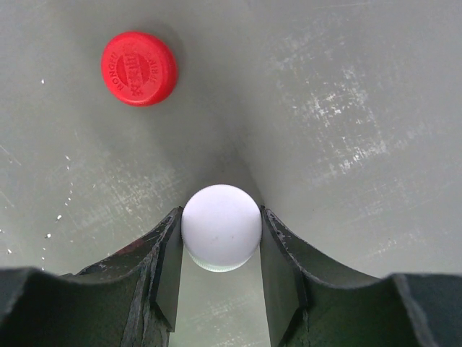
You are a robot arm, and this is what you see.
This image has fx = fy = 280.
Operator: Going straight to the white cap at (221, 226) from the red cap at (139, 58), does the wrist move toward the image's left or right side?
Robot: right
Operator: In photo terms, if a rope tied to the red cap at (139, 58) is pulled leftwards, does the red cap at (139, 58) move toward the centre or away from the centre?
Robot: away from the centre
